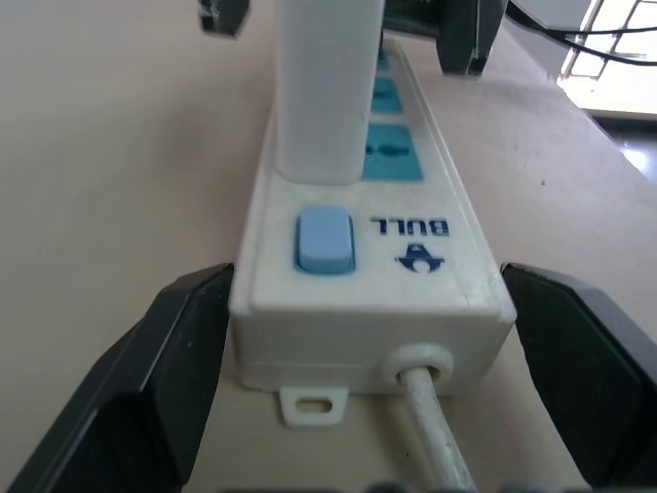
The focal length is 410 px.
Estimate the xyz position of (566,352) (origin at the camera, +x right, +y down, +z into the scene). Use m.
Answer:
(0.046, 0.020, 0.077)

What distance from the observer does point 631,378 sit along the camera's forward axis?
60 mm

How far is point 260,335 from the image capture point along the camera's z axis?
81mm

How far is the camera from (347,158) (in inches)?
4.02

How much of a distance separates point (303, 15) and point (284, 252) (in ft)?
0.155

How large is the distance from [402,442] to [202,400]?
4.5cm

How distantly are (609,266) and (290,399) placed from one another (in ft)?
0.379

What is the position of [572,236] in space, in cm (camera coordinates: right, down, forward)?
(8.8, -0.4, 14.4)

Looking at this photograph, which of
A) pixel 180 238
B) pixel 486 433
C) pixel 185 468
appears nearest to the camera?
pixel 185 468

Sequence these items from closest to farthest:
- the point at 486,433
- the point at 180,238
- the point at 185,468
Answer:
the point at 185,468, the point at 486,433, the point at 180,238

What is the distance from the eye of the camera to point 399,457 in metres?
0.088

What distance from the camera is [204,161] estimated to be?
6.00 inches

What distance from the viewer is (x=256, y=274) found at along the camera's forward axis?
0.268 ft

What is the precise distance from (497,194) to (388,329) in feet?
0.332

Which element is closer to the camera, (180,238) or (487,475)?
(487,475)

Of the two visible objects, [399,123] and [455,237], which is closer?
[455,237]

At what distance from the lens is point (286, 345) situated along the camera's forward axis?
0.274 feet

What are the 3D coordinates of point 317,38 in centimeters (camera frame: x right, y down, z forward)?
(-0.2, -4.2, 8.1)

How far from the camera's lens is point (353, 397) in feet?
0.317

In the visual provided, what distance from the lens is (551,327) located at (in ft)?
0.269

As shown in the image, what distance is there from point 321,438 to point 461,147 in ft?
0.461

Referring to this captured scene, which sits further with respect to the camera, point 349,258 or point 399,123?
point 399,123

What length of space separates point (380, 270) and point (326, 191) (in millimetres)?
29
